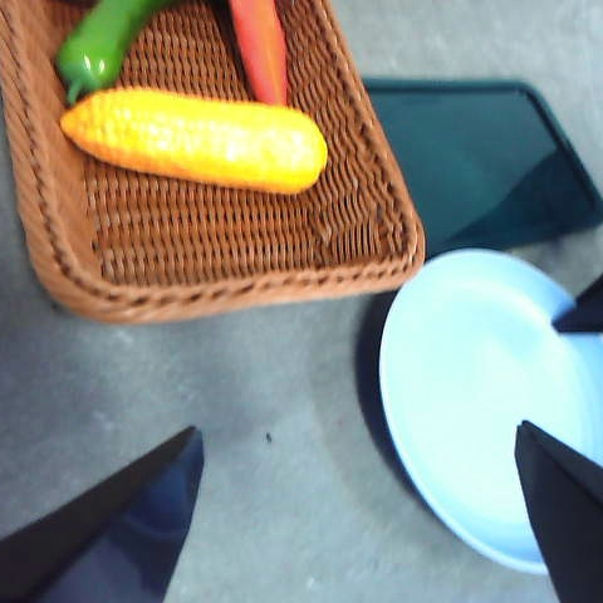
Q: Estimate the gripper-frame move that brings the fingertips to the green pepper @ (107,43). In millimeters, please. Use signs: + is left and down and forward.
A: (142, -94, 243)
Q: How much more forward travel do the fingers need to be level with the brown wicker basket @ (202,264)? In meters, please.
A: 0.200
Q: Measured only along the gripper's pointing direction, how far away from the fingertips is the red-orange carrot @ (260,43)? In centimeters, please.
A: 29.8
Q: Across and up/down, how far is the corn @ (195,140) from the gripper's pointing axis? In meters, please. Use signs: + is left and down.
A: (0.088, -0.046)
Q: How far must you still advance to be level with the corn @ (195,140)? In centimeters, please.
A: 20.5
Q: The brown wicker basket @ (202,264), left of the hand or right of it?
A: left
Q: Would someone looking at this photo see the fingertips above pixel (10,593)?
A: yes
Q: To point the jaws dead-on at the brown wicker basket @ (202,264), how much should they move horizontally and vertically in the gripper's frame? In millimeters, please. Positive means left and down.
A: (89, 20)
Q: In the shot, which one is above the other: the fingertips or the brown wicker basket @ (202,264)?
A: the brown wicker basket @ (202,264)
